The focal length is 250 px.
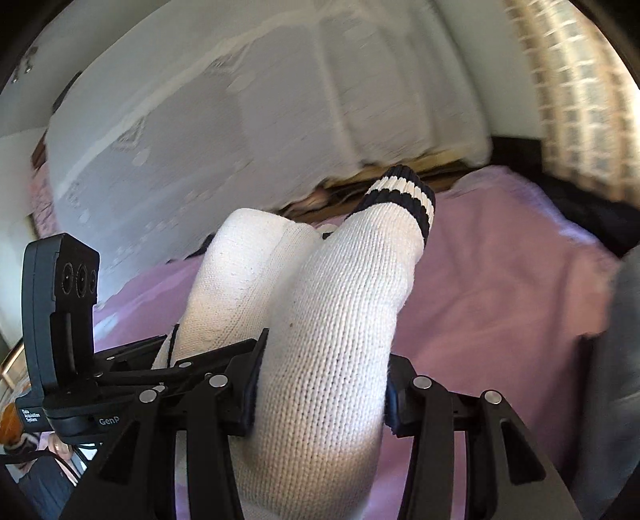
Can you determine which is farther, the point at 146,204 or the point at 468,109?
the point at 146,204

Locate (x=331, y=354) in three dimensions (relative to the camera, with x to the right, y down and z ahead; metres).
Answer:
(0.003, 0.028, 0.082)

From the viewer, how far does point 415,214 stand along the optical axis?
0.139 m

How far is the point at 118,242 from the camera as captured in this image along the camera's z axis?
77.2 cm

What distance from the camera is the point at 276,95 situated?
560 mm

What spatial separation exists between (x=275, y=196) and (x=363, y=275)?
25.99 inches

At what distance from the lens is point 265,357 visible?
92mm

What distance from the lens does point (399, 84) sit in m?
0.524

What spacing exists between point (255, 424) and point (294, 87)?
2.431 ft

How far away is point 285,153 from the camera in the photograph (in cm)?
63.4

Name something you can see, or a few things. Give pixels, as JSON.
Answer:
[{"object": "grey cloth", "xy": [615, 360]}, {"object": "white lace cover", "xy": [240, 120]}]

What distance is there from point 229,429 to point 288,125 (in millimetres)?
704

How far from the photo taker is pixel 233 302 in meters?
0.148

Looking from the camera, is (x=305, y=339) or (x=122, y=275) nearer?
(x=305, y=339)

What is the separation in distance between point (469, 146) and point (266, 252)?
0.727 meters

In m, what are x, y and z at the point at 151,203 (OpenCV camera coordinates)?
(-0.627, -0.257, 0.726)

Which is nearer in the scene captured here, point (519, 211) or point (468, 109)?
point (519, 211)

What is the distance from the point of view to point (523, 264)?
10.47 inches
